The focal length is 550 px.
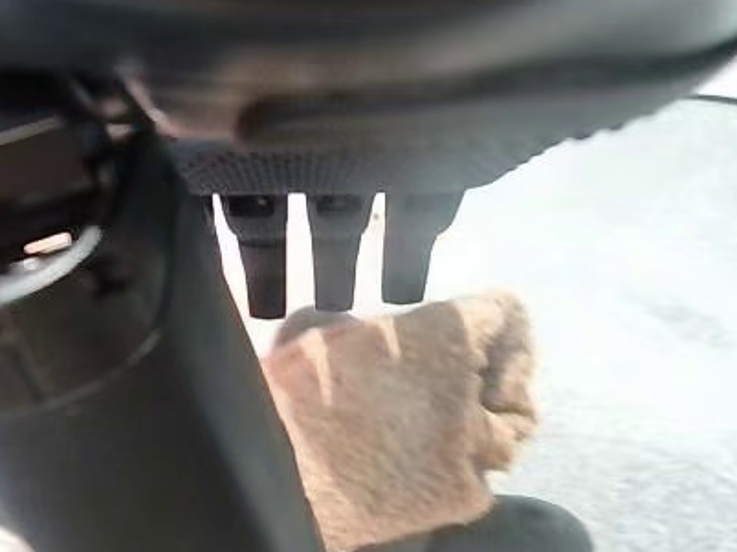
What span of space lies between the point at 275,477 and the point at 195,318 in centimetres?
3.2

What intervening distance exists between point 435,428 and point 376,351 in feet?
0.10

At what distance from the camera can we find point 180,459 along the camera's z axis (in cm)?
6.3

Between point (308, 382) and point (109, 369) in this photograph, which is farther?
point (308, 382)

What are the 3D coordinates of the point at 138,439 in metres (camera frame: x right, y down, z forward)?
(-0.026, 0.018, 0.058)

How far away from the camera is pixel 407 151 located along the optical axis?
7.1 centimetres

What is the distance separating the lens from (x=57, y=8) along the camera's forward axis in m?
0.05

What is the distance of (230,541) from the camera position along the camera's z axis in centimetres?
7.2

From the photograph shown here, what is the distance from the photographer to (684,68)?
0.07 meters

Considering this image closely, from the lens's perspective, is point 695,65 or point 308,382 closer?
point 695,65

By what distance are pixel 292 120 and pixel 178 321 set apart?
0.084 ft

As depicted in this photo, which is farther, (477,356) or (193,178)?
(477,356)

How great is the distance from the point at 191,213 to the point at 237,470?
0.112 feet

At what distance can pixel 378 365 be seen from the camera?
0.553 ft

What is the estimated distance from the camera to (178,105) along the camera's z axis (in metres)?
0.06

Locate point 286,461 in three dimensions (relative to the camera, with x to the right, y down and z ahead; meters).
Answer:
(-0.013, 0.030, 0.087)

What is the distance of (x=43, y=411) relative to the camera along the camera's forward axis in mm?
53

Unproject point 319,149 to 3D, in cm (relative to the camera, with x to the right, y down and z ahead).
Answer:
(-0.6, -1.5, 7.0)

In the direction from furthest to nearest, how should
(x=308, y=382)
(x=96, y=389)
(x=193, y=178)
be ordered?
(x=308, y=382) → (x=193, y=178) → (x=96, y=389)

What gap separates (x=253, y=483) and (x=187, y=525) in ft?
0.04

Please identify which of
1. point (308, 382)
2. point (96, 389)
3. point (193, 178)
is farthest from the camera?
point (308, 382)

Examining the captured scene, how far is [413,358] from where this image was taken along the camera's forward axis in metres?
0.17
